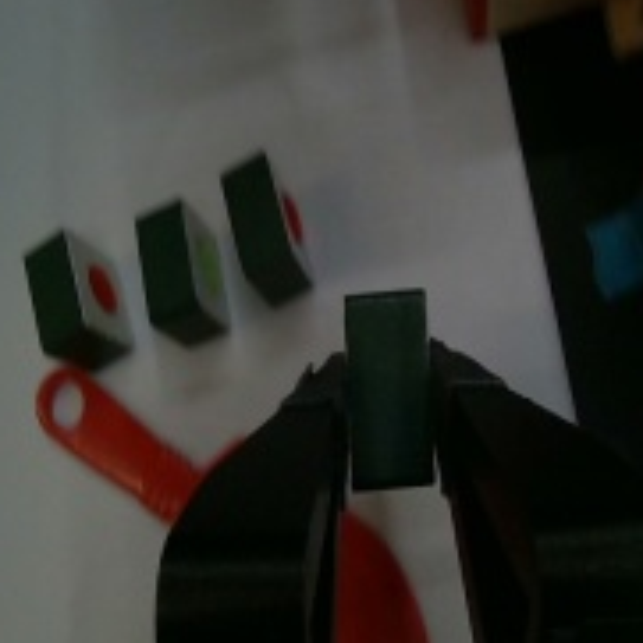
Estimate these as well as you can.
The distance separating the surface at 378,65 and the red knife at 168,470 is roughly 0.166 meters.
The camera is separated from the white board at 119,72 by 0.288 meters.
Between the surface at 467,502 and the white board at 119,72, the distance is 0.252 meters.
